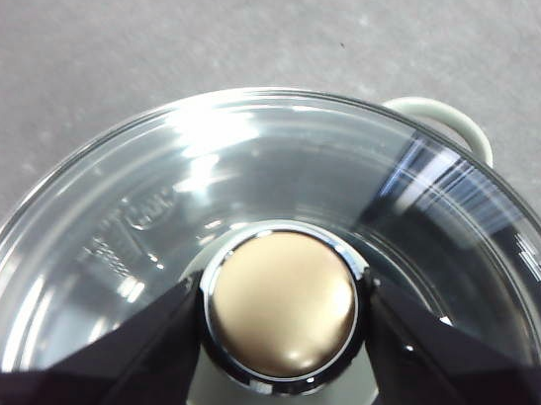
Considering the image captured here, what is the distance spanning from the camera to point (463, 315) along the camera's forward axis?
21.0cm

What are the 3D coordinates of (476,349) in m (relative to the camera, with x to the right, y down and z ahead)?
(0.039, 0.028, 0.085)

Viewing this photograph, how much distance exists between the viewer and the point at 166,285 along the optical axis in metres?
0.23

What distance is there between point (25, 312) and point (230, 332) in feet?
0.38

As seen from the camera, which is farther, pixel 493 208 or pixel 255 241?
pixel 493 208

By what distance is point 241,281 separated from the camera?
114 mm

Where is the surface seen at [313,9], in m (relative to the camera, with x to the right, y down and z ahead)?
(0.044, -0.198, 0.456)

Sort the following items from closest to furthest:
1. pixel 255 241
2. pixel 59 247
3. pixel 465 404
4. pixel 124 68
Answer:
1. pixel 465 404
2. pixel 255 241
3. pixel 59 247
4. pixel 124 68

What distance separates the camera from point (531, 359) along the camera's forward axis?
0.18 metres

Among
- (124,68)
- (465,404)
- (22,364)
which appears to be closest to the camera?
(465,404)

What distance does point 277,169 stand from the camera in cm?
23.4

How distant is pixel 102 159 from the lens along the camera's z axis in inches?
8.44

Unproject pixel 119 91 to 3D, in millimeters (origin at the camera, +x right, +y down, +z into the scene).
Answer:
(-135, -100, 405)

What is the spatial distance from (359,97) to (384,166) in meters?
0.19

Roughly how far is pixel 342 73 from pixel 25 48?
0.989 ft

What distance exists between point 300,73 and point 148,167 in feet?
0.78

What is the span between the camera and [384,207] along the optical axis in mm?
228

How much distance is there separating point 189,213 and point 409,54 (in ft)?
0.99

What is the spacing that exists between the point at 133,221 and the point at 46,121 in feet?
0.75

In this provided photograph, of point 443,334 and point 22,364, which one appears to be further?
point 22,364

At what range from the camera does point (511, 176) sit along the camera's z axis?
1.187 feet

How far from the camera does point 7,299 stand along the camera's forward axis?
0.18 meters

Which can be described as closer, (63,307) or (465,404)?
(465,404)
